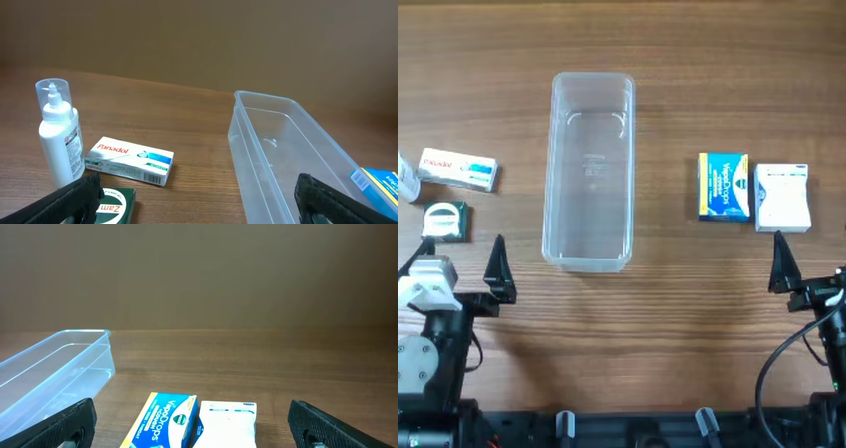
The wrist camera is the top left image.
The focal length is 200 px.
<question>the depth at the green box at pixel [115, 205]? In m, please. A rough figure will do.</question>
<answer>That's 0.23 m.</answer>
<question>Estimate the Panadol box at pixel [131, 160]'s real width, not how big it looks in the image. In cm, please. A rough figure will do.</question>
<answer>About 5 cm across.</answer>
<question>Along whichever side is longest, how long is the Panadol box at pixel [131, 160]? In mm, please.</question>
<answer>Around 121 mm long.</answer>
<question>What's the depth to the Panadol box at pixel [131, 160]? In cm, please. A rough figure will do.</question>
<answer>Roughly 29 cm from the viewpoint.</answer>
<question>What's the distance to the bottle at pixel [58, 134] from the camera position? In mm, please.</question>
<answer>220 mm or so.</answer>
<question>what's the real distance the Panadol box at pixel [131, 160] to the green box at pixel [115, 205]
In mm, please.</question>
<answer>They're about 71 mm apart.</answer>
